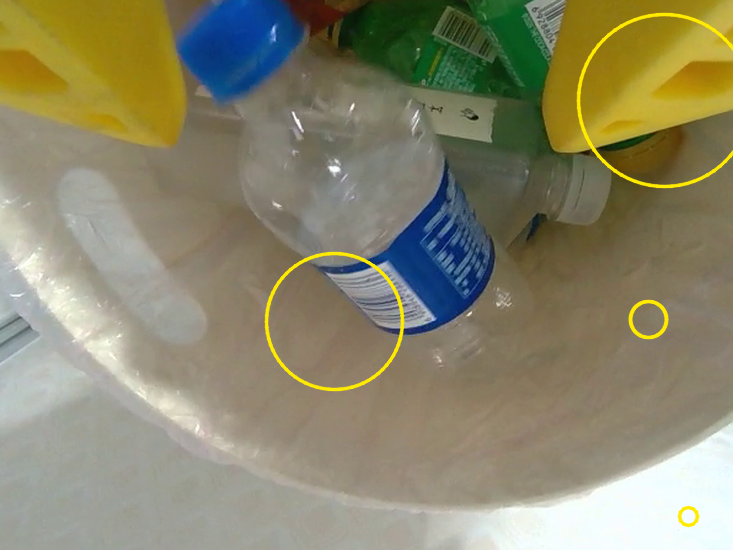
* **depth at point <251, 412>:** 20.5 cm
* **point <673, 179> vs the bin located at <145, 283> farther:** the bin located at <145, 283>
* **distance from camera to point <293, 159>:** 14.2 cm
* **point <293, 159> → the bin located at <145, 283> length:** 10.6 cm
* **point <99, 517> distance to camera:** 39.9 cm
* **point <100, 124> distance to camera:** 8.0 cm
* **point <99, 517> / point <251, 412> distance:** 29.8 cm
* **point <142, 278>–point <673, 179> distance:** 21.1 cm
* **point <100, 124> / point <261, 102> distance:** 6.4 cm
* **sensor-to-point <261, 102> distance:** 13.8 cm
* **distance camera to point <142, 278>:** 20.7 cm
